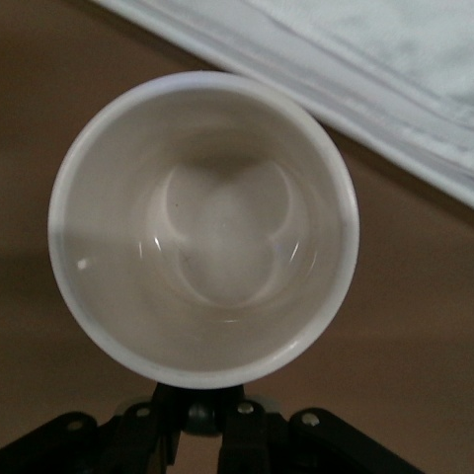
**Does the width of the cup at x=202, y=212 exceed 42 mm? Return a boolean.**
True

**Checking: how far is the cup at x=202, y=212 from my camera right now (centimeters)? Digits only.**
18.9

